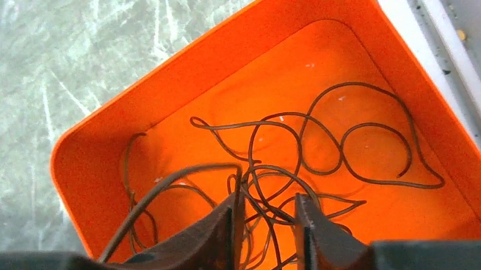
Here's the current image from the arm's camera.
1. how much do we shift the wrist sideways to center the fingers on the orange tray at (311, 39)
Looks like 24 mm to the right.
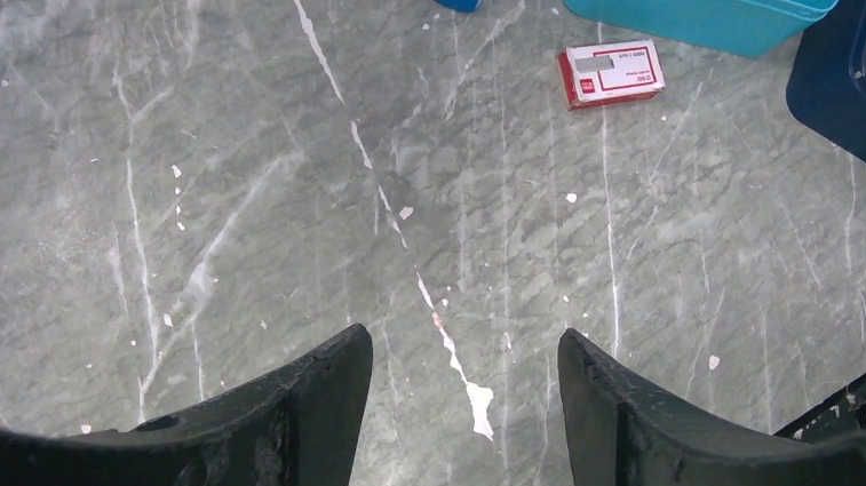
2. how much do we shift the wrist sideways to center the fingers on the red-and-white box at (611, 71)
Looks like 90 mm to the right.
